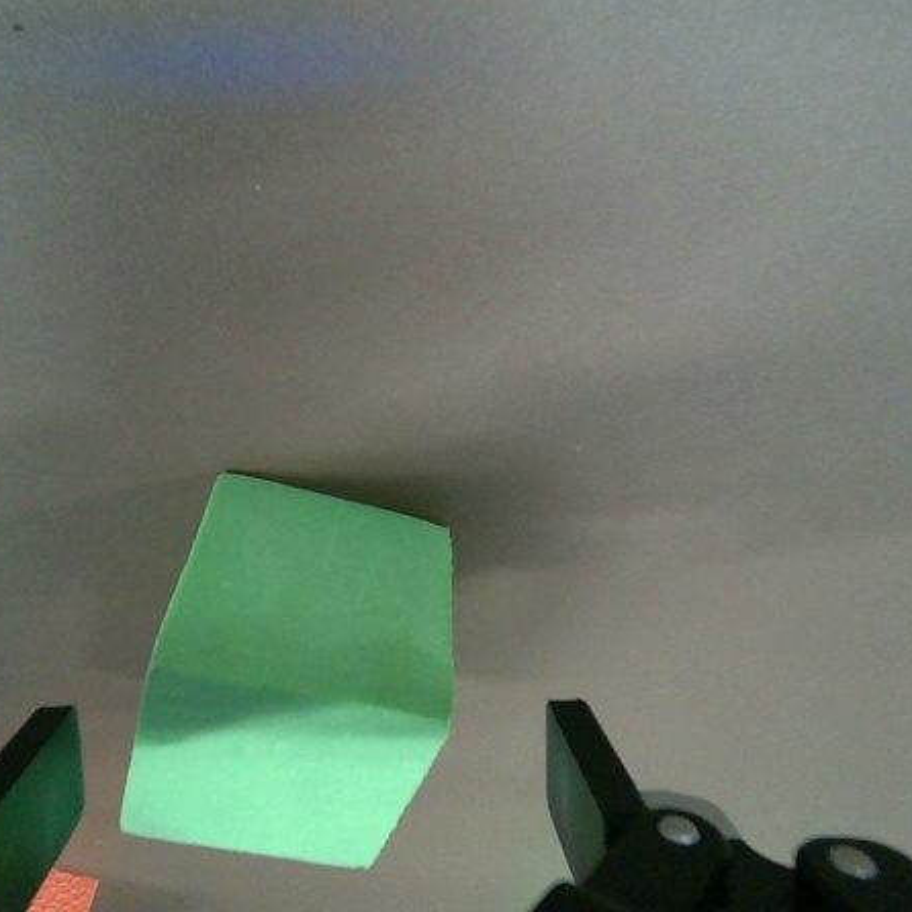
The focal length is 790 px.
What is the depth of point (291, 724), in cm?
14.3
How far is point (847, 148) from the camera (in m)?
0.14
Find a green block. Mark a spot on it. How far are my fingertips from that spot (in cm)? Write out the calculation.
Where the fingertips would meet: pixel (317, 712), depth ~ 16.4 cm
Green block: pixel (297, 702), depth ~ 13.9 cm
Ahead = object depth - fingertip depth = 13.9 - 16.4 = -2.5 cm
Right of the fingertips ~ -0.2 cm
Down from the fingertips ~ -1.1 cm
Distance = sqrt(ahead**2 + right**2 + down**2) = sqrt((-2.5)**2 + (-0.2)**2 + (-1.1)**2) = 2.7 cm
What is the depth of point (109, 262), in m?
0.16
